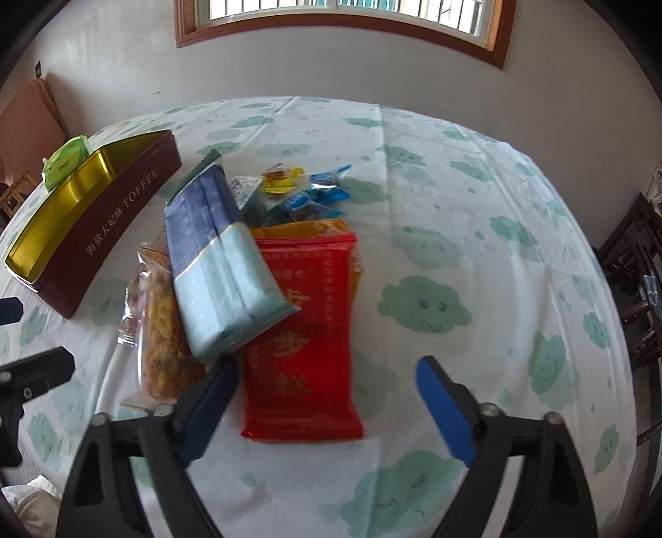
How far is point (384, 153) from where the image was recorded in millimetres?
281

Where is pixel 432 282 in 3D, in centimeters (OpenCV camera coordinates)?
(7.7, -0.3, 17.2)

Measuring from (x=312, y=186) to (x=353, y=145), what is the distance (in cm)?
13.2

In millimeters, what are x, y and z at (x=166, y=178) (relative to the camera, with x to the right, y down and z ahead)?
(-186, -126, 236)

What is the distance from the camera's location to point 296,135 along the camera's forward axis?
0.300m

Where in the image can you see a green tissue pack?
(66, 161)

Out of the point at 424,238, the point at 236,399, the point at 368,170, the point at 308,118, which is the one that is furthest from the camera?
the point at 308,118

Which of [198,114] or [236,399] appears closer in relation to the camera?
[236,399]

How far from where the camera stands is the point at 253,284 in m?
0.101

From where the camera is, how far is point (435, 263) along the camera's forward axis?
0.183 m

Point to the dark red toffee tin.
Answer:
(124, 198)

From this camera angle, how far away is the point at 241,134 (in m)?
0.305

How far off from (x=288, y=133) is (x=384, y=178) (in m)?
0.162

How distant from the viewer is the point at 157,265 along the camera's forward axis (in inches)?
4.88

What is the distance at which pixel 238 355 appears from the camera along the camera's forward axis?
111 millimetres

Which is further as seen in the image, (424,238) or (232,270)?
(424,238)

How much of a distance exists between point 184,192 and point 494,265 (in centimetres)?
24.4

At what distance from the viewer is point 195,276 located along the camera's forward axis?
11.1 cm

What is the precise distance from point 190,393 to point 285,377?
0.045 meters

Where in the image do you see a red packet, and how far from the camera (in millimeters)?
(306, 331), 113 millimeters
